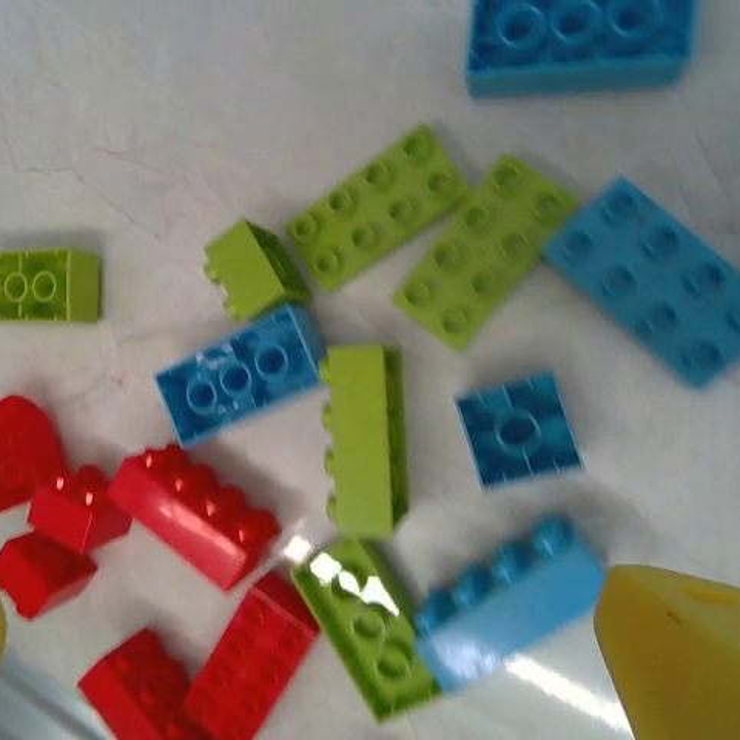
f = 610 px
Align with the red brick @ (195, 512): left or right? Left
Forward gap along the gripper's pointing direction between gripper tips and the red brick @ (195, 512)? Around 0.112 m
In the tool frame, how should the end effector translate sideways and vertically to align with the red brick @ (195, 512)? Left by 0.036 m, down by 0.074 m
